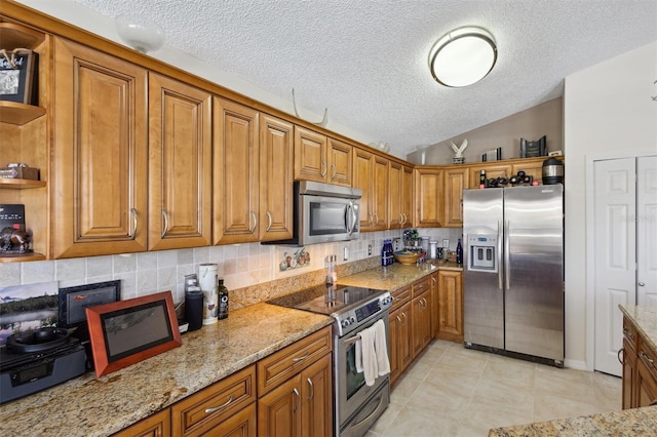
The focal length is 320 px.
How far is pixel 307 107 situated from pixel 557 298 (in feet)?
10.5

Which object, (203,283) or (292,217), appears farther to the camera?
(292,217)

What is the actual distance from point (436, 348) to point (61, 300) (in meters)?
3.67

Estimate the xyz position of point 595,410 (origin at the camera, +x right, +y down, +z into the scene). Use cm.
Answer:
(217, 156, 262)

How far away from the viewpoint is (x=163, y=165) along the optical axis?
59.1 inches

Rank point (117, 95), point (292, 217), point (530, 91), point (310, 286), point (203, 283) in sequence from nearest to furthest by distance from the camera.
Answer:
point (117, 95) → point (203, 283) → point (292, 217) → point (310, 286) → point (530, 91)

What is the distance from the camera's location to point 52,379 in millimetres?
1192

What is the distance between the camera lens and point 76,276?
1.50m

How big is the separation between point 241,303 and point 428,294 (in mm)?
2358

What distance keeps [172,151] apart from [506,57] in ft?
9.58

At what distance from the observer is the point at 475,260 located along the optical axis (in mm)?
3732

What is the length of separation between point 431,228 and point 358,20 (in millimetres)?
3242

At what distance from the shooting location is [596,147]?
3279 millimetres

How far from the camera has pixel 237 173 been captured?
185 centimetres

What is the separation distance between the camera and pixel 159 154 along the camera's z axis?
1.48m

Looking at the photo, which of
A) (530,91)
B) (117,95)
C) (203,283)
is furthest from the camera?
(530,91)

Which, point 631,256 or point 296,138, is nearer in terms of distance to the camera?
point 296,138

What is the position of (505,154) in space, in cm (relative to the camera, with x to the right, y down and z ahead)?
(232, -84, 421)

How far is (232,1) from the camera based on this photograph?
169 centimetres

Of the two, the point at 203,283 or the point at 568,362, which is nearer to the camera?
the point at 203,283

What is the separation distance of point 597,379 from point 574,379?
0.23 meters

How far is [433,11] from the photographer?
85.0 inches

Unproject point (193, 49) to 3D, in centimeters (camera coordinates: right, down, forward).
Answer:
(-82, -103, 196)
